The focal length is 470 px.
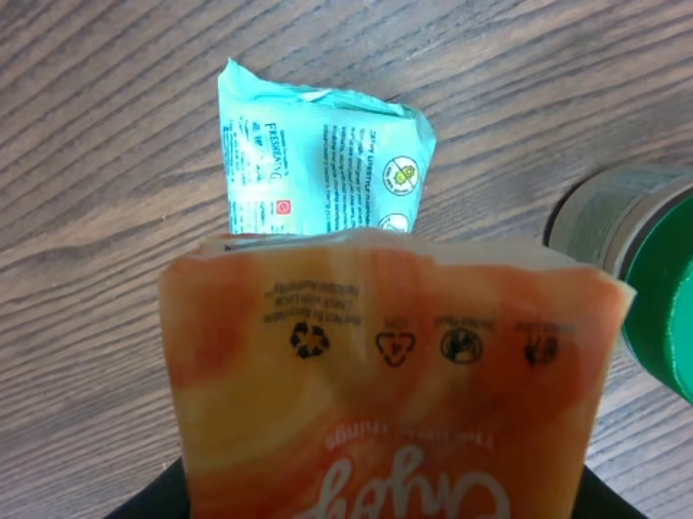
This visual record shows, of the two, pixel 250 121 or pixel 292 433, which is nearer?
pixel 292 433

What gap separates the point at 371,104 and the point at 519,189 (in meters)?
0.073

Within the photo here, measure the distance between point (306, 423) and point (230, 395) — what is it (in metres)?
0.011

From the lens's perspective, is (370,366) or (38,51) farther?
(38,51)

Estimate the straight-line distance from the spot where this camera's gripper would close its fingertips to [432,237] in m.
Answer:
0.111

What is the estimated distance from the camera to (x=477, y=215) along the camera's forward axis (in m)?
0.189

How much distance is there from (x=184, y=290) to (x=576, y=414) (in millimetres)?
55

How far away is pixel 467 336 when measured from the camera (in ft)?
0.204

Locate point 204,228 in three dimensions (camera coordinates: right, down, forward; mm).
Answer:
(-58, -13, 197)

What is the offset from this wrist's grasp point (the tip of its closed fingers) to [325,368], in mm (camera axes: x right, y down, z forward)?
(-7, -19, -30)

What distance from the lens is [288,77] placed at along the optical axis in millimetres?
180

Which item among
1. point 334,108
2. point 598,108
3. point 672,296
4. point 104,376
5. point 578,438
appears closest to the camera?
point 578,438

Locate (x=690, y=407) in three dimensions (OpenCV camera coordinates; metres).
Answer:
(0.160, 0.069, 0.207)

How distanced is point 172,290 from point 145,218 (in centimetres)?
14.6

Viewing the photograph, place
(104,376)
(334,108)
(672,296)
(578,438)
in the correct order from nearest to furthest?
1. (578,438)
2. (672,296)
3. (334,108)
4. (104,376)

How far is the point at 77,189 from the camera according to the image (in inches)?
7.70

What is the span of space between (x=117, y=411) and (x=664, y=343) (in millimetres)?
221

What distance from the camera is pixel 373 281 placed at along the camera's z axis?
0.064 m

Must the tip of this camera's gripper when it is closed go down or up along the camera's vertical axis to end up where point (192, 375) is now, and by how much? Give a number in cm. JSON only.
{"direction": "up", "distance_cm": 1.8}

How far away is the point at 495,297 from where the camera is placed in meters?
0.061

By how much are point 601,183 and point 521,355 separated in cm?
13.3

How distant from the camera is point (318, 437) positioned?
0.067 metres

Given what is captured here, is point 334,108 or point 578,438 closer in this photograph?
point 578,438

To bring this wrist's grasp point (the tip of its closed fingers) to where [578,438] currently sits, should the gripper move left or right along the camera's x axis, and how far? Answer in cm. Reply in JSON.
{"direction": "right", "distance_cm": 2.7}

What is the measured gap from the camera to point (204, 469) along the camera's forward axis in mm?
65

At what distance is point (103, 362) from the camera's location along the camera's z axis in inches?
8.47

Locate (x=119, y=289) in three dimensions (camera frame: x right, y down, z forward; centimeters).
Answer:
(-9.7, 1.3, 20.6)
